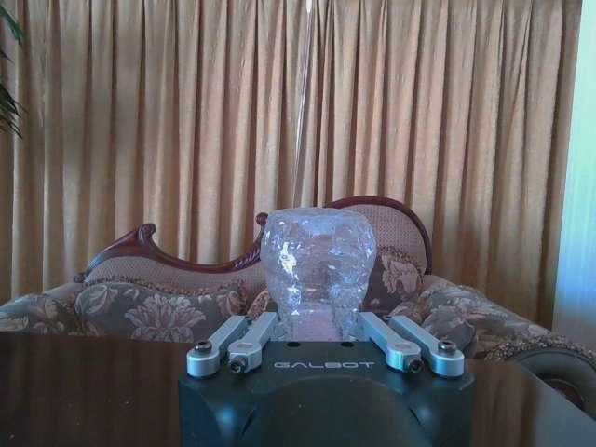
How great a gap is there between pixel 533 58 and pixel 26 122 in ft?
10.422

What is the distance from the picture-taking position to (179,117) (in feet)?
7.387

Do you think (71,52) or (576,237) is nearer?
(576,237)

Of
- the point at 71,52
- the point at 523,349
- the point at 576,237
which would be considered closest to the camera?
the point at 523,349

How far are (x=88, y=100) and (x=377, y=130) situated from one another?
1811 millimetres

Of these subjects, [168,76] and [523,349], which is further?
[168,76]

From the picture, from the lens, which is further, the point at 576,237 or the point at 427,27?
the point at 427,27

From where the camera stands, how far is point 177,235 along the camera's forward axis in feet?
7.561

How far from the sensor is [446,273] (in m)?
2.302

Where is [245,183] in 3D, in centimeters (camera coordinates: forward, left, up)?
(226.6, 30.3, 26.0)

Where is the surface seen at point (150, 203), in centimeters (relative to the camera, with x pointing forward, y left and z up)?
(229.5, 90.7, 14.1)

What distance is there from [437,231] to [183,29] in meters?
2.012

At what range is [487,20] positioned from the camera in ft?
7.348

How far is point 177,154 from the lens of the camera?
2273 mm

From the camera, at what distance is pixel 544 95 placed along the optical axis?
224.1 centimetres

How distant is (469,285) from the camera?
7.509 ft

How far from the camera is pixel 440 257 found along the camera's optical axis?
7.586ft

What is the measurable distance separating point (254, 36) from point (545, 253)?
2.253 metres

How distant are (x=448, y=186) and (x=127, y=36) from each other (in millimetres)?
2197

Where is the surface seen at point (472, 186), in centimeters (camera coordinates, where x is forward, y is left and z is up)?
(230.9, -113.3, 24.9)

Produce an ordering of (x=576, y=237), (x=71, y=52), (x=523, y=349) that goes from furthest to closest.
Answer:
1. (x=71, y=52)
2. (x=576, y=237)
3. (x=523, y=349)

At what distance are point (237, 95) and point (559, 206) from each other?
2.096 m

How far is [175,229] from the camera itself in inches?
90.77
